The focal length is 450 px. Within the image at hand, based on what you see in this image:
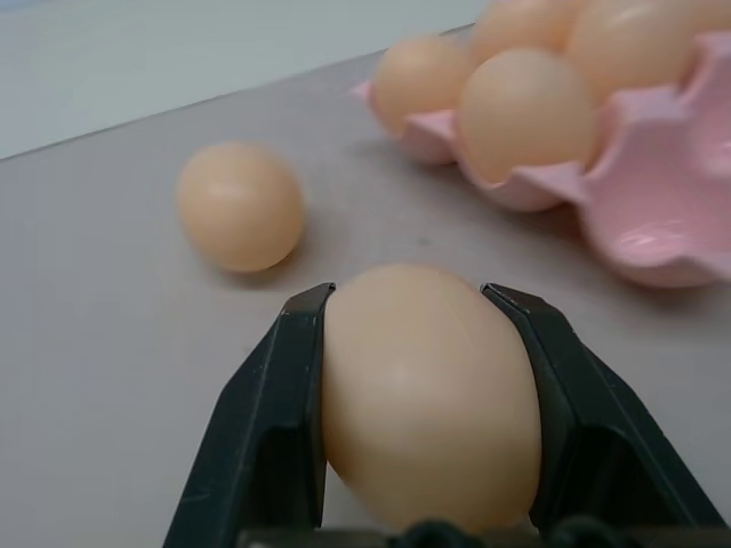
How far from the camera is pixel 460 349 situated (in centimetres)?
6.8

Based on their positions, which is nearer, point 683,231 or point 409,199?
point 683,231

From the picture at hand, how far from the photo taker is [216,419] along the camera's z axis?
6.2cm

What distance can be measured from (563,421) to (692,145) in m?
0.10

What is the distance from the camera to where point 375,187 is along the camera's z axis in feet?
0.55

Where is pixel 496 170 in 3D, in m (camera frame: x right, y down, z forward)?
(0.036, -0.029, 0.124)

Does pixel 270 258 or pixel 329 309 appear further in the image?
pixel 270 258

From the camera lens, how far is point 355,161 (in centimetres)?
17.9

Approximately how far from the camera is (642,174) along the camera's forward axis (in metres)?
0.12

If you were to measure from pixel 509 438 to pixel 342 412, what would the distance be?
0.082 feet

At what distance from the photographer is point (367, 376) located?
0.07 metres

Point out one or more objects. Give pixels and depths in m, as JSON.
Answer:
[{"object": "loose egg", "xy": [428, 394], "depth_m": 0.065}]

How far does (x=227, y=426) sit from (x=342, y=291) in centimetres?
3.3

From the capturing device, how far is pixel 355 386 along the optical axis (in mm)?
68

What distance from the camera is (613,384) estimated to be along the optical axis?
0.215ft

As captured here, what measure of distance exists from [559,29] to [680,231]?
80mm

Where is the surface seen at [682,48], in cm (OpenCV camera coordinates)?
(9.4, -6.8, 13.1)

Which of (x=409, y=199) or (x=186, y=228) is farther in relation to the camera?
(x=409, y=199)
